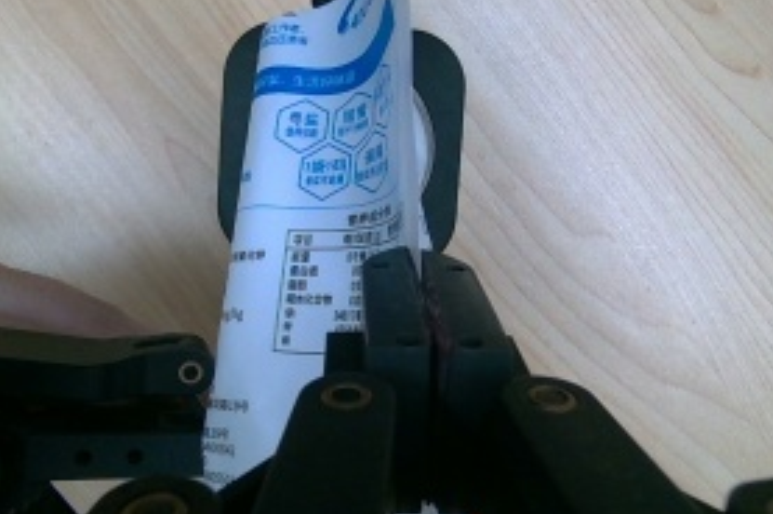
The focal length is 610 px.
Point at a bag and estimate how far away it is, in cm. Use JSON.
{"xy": [330, 124], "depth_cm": 13.4}
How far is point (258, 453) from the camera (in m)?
0.113
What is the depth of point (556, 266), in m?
0.271
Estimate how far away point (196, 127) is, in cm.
26.3
